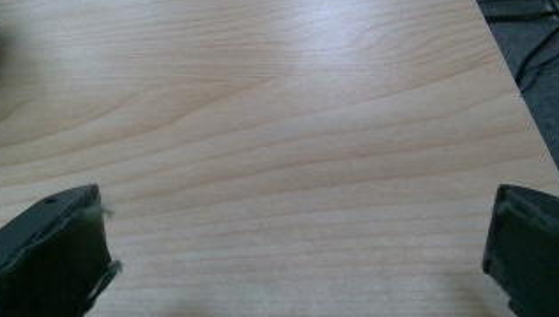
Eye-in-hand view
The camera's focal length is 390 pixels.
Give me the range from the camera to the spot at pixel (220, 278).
10.8 centimetres
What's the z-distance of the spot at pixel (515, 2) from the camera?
130.4 centimetres
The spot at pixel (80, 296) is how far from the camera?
7.4 centimetres
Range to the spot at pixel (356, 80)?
15.1 centimetres
